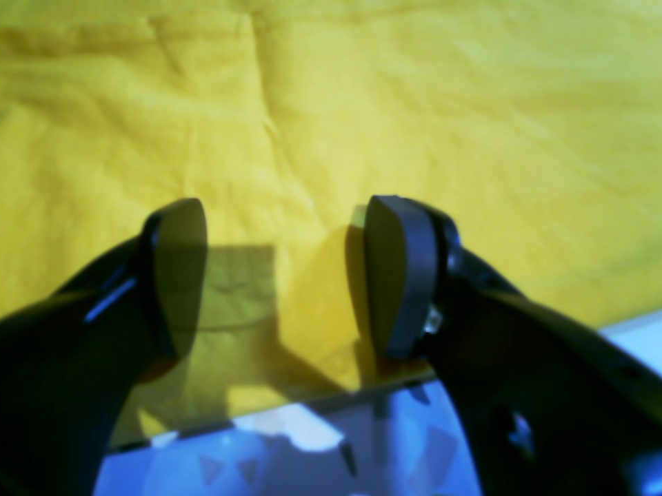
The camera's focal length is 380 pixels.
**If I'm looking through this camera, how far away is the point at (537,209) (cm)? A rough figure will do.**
12 cm.

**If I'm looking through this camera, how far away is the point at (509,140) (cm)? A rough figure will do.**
14 cm.

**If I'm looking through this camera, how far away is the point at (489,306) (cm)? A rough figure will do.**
7 cm.

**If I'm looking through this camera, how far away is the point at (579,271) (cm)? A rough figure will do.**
12 cm.

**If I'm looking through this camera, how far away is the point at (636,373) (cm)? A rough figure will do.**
6 cm.

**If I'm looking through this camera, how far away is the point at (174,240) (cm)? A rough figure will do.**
9 cm.

